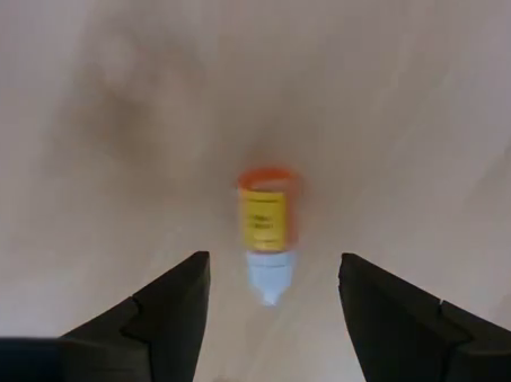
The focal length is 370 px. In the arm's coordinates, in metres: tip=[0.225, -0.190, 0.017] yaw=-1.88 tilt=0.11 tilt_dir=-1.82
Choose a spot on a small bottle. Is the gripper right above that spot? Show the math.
Small bottle: pixel (266, 184)
Where the gripper would land: (259, 234)
Gap right in the image ≈ 0.003 m
Gap up in the image ≈ 0.018 m
Image right, in the arm's axes = (cos(yaw), sin(yaw)) = (cos(-1.88), sin(-1.88)) = (-0.304, -0.953)
Image up, in the arm's axes = (-sin(yaw), cos(yaw)) = (0.953, -0.304)
Move = gap right × image right + gap up × image up = 0.003 × (-0.304, -0.953) + 0.018 × (0.953, -0.304) = (0.016, -0.008) m
Goal = tip + move = (0.225, -0.190) + (0.016, -0.008) = (0.241, -0.198) m
Length of the move = √(0.016² + (-0.008)²) = 0.018 m
Lined up (within 0.02 m)? 0.018 < 0.02, so yes
